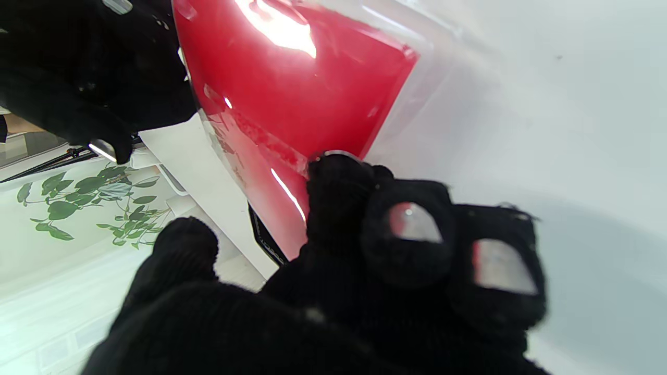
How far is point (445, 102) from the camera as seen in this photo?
15.2 centimetres

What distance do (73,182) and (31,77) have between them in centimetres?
99.1

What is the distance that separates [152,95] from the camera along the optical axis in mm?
189

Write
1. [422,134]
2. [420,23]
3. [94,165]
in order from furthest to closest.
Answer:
[94,165] → [422,134] → [420,23]

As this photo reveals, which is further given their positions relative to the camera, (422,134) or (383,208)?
(422,134)

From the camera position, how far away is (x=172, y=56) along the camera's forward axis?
184mm

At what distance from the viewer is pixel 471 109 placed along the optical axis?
144mm

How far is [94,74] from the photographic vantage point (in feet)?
0.57

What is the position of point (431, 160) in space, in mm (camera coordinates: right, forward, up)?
(59, 173, 15)

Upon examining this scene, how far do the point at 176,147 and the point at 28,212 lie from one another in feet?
1.88

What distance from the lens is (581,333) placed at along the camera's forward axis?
155 millimetres

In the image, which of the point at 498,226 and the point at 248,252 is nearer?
the point at 498,226

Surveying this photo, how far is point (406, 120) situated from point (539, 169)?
0.241 feet

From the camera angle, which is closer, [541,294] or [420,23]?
[541,294]

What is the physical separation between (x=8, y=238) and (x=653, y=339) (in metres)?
1.15

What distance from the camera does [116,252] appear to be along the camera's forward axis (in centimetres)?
72.2

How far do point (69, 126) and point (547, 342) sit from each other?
29.9 centimetres

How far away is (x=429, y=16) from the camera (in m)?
0.14

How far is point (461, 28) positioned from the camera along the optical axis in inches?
5.17

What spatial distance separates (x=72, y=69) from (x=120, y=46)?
0.03 meters

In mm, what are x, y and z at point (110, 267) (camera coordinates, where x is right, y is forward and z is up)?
(-548, 690, -202)

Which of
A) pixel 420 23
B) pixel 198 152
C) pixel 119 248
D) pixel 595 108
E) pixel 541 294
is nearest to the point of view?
pixel 541 294

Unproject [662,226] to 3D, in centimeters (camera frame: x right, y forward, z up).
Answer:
(13.2, 11.1, -1.7)
